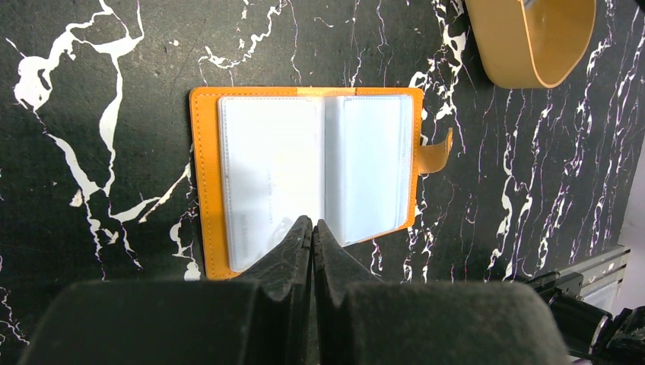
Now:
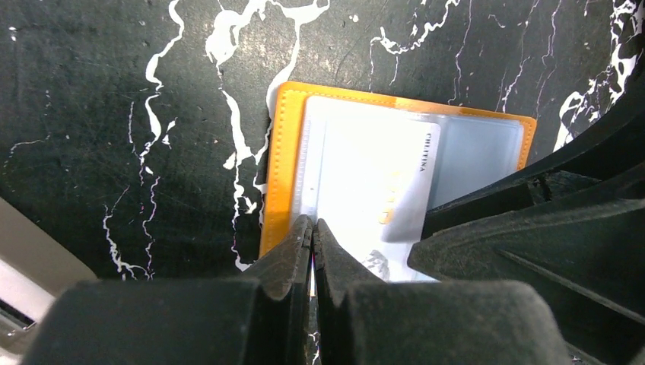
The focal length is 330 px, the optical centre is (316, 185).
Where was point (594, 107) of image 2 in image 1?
[439, 82]
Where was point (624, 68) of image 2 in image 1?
[457, 45]
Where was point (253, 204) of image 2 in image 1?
[114, 234]
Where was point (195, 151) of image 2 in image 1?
[34, 197]
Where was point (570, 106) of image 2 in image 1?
[416, 84]
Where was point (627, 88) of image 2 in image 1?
[464, 61]
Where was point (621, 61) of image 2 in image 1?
[452, 39]
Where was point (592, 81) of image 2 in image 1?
[430, 60]
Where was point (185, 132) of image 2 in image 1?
[16, 181]
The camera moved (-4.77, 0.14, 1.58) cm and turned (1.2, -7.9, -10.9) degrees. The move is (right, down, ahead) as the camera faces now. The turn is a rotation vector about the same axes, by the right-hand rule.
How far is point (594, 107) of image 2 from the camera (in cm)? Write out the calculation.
Match in image 1: (439, 82)
Lens distortion: small
With the camera's turn undone = (439, 82) rotated by (-1.2, 7.9, 10.9) degrees = (511, 114)
Parallax in x = 511 − 594 = -83 px
Pixels from centre = 511 − 316 = 195 px
Depth = (focal length × move right − pixels from centre × move ahead) / parallax = (330 × (-4.77) − 195 × 1.58) / (-83) = (-1574.1 − 308.1) / (-83) = -1882.2 / (-83) = 22.7 cm
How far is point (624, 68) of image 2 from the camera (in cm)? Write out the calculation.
Match in image 1: (457, 45)
Lens distortion: small
With the camera's turn undone = (457, 45) rotated by (-1.2, 7.9, 10.9) degrees = (539, 78)
Parallax in x = 539 − 624 = -85 px
Pixels from centre = 539 − 316 = 223 px
Depth = (focal length × move right − pixels from centre × move ahead) / parallax = (330 × (-4.77) − 223 × 1.58) / (-85) = (-1574.1 − 352.34) / (-85) = -1926.44 / (-85) = 22.7 cm
